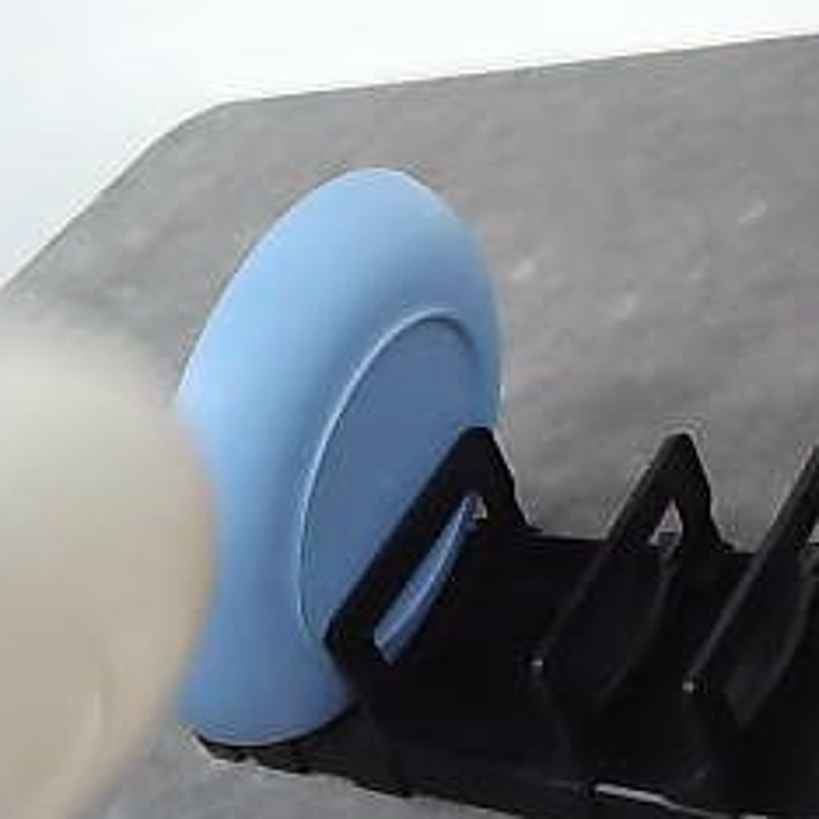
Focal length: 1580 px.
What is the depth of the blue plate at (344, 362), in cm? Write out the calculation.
Actual size ~ 18.0 cm
Opposite edges: (182, 695), (440, 198)
Size in pixels = sqrt((440 - 182)**2 + (695 - 198)**2) = 560 px
Depth = focal length * actual size / size in pixels = 1580 * 18.0 / 560 = 50.8 cm
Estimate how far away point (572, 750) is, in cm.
48.0
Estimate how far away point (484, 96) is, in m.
0.942
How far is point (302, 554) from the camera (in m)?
0.479
